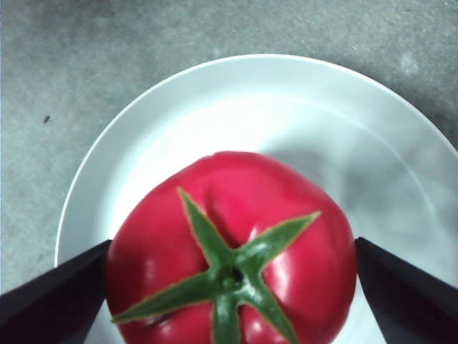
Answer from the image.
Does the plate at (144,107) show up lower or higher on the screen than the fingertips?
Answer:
Higher.
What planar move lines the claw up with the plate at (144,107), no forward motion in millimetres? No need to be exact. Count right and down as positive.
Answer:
(-44, -44)
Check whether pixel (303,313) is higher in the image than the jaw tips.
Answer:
No.
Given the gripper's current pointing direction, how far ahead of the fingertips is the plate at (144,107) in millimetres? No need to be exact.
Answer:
52
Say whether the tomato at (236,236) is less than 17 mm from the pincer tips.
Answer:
No.
